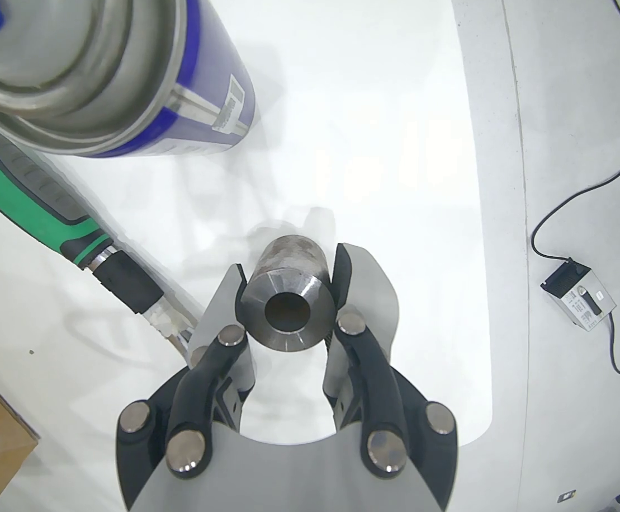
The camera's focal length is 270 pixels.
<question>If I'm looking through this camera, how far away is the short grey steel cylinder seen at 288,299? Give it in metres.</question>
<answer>0.099 metres</answer>
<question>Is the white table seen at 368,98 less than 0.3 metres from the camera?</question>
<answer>yes</answer>
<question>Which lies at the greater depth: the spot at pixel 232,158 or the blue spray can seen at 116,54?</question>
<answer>the spot at pixel 232,158</answer>
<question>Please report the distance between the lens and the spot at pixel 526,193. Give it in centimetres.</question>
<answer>74.1 centimetres</answer>
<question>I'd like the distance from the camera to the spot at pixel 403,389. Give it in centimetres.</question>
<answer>7.7 centimetres</answer>
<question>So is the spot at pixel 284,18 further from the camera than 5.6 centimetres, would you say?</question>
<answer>yes</answer>
